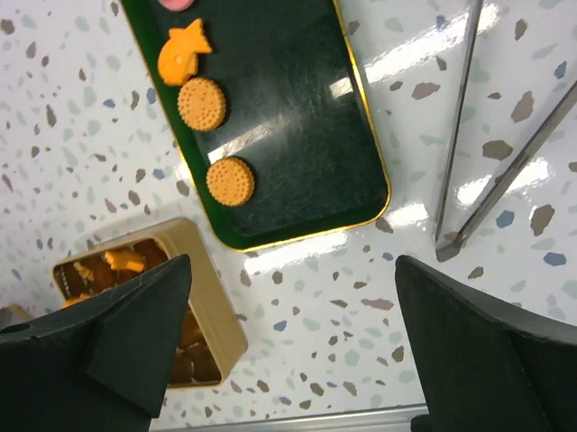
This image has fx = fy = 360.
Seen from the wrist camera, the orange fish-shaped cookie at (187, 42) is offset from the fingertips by 9 centimetres left.
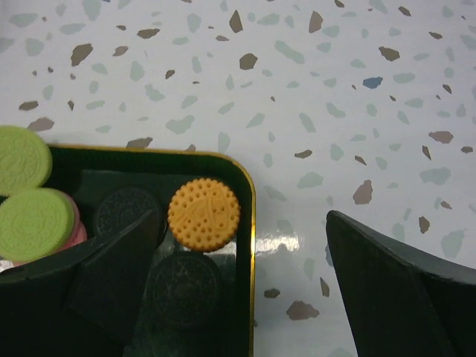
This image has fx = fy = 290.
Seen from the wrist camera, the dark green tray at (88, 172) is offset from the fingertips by 11 centimetres left.
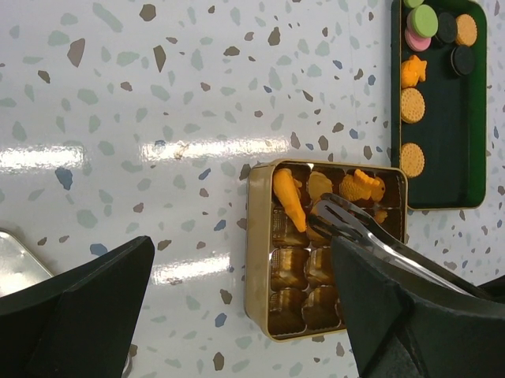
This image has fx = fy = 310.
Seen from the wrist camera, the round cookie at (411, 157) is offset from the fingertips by 22 centimetres right.
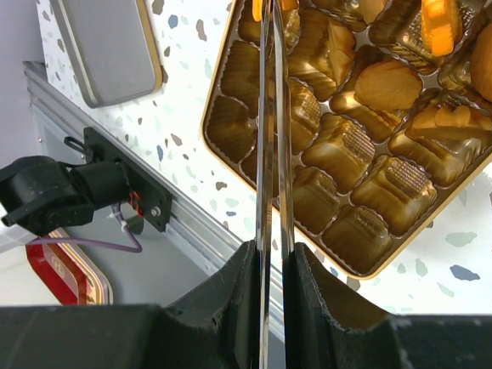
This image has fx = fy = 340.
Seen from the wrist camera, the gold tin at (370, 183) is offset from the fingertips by 7 centimetres right.
